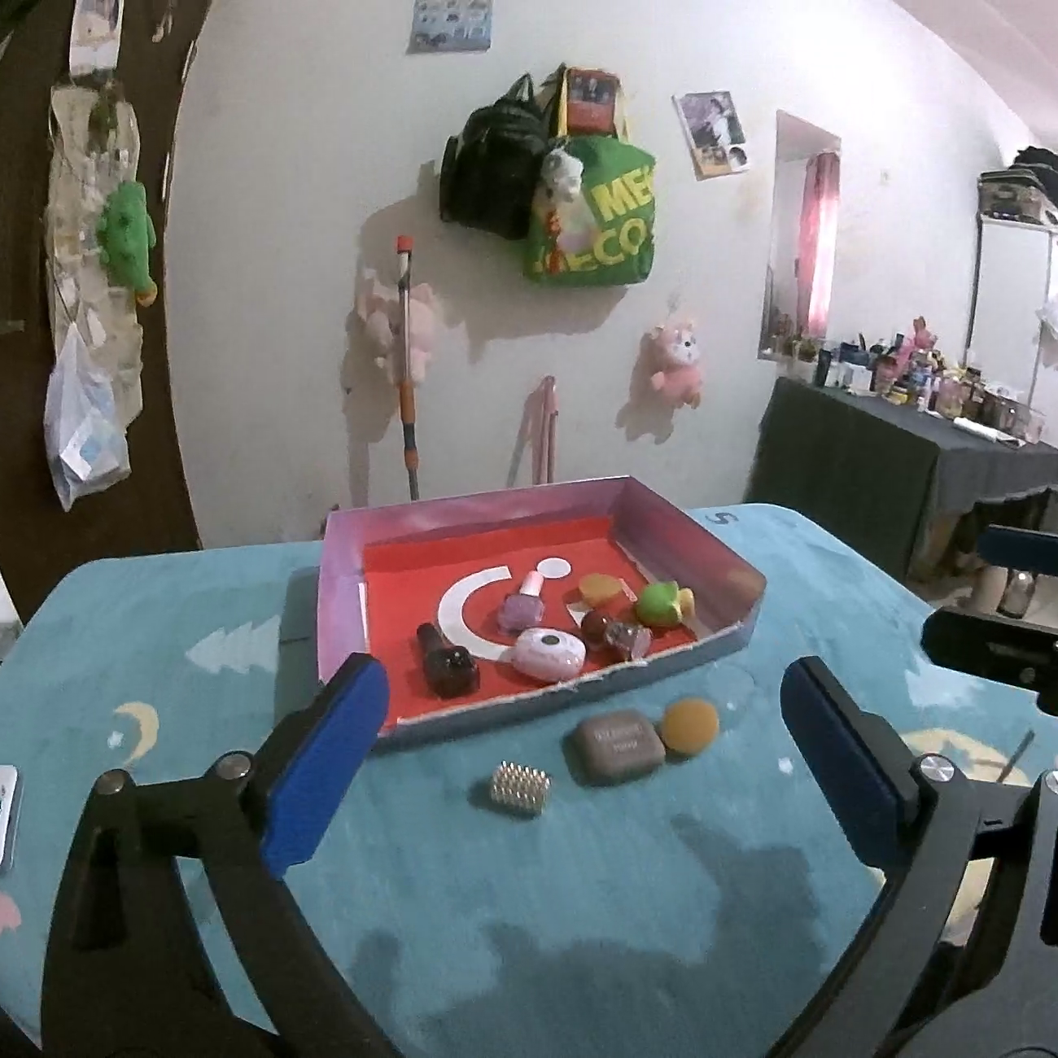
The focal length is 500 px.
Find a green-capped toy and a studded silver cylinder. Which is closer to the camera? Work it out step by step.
Green-capped toy: pixel (665, 604), depth ≈ 39.4 cm
Studded silver cylinder: pixel (520, 788), depth ≈ 24.5 cm
Depths: 24.5 < 39.4
Closer to the camera: studded silver cylinder
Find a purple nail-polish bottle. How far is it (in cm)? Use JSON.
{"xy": [520, 611], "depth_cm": 39.0}
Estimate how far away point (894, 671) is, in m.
0.36
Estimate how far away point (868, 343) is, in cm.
160.0
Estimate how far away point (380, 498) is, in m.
1.32
